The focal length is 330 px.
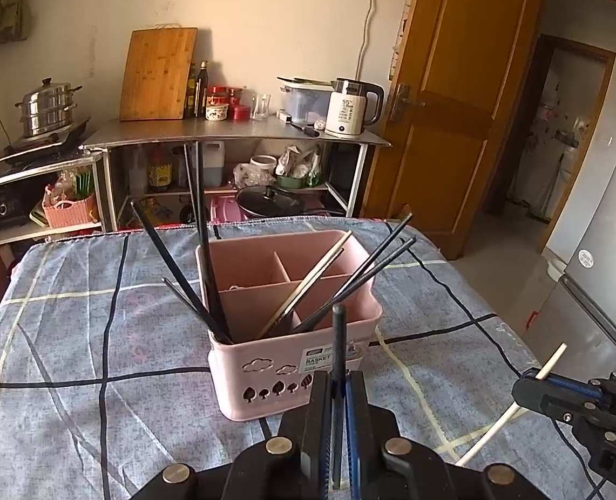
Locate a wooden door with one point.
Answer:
[462,79]

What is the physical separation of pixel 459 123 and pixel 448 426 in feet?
5.14

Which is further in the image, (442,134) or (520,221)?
(520,221)

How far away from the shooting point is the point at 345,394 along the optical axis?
110 mm

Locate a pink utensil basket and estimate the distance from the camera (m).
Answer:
(291, 348), 0.253 m

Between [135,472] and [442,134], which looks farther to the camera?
[442,134]

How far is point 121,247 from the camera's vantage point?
487 millimetres

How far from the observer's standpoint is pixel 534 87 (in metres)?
2.32

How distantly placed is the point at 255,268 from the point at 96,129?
58.40 inches

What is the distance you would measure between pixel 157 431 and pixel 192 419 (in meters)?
0.04

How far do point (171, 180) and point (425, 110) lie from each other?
121.3 centimetres

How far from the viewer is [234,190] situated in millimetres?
1521

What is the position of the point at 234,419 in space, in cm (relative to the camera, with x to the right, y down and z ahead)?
(-7.4, 15.9, 28.3)

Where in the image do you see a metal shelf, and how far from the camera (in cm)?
(237, 132), 118.4 cm

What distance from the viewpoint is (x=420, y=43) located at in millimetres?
1186

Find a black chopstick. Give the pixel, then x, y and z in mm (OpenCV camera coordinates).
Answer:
(339,337), at (11, 32, 120)

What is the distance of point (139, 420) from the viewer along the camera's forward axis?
25.9 cm

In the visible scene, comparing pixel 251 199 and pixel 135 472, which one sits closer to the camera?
pixel 135 472

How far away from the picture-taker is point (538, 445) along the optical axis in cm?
26.5

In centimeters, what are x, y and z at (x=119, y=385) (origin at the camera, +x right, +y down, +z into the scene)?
(-20.2, 13.3, 28.7)

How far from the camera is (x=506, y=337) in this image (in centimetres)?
41.7
